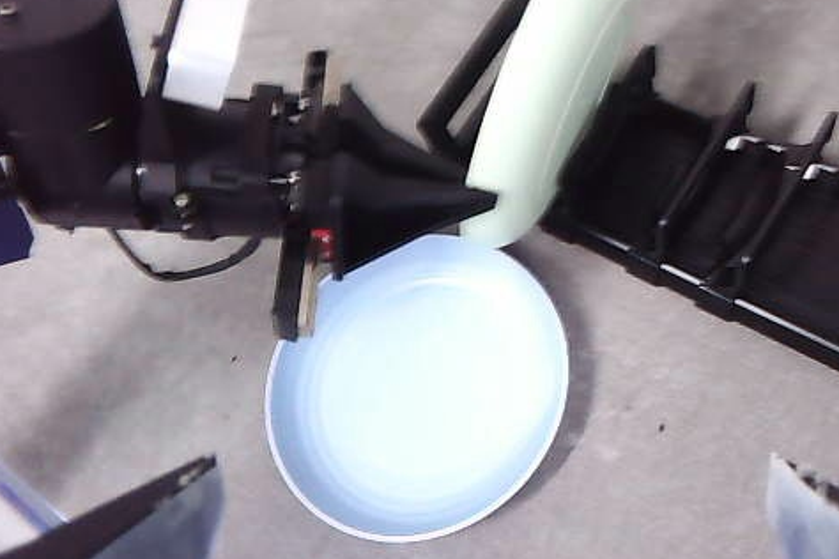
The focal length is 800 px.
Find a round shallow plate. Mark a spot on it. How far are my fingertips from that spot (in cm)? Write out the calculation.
Where the fingertips would meet: pixel (512, 478), depth ≈ 13.4 cm
Round shallow plate: pixel (415, 414), depth ≈ 51.9 cm
Ahead = object depth - fingertip depth = 51.9 - 13.4 = 38.5 cm
Right of the fingertips ≈ -6.4 cm
Down from the fingertips ≈ 3.3 cm
Straight-line distance = sqrt(ahead^2 + right^2 + down^2) = sqrt(38.5^2 + (-6.4)^2 + 3.3^2) = 39.2 cm
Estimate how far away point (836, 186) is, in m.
0.49
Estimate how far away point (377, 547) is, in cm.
49.6
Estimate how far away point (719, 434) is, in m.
0.47
